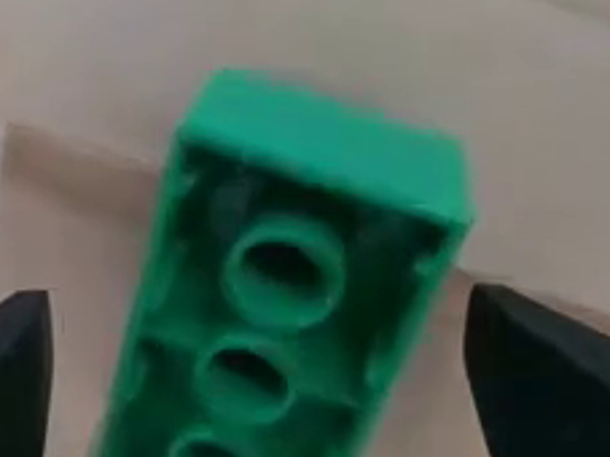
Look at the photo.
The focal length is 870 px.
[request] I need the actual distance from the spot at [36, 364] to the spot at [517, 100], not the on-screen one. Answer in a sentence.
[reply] From the spot at [36, 364] to the spot at [517, 100] it is 6.5 cm.
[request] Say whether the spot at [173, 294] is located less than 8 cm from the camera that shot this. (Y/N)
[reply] N
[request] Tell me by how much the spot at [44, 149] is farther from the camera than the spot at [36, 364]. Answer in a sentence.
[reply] The distance from the camera to the spot at [44, 149] exceeds that to the spot at [36, 364] by 2.9 cm.
